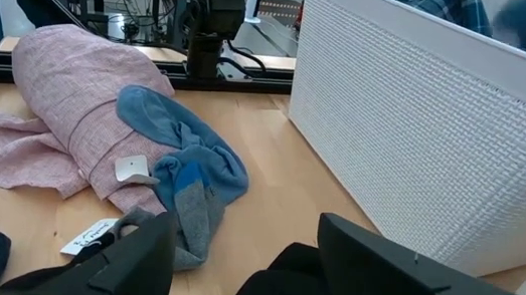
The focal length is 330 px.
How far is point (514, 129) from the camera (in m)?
0.23
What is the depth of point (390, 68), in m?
0.32
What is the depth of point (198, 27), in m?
0.50
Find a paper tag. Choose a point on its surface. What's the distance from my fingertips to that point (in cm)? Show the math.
Where the fingertips would meet: at (252, 231), depth ≈ 10.9 cm
Paper tag: at (104, 225), depth ≈ 30.9 cm
Ahead = object depth - fingertip depth = 30.9 - 10.9 = 20.0 cm
Right of the fingertips ≈ -12.2 cm
Down from the fingertips ≈ 2.9 cm
Distance = √(ahead² + right² + down²) = √(20.0² + (-12.2)² + 2.9²) = 23.6 cm
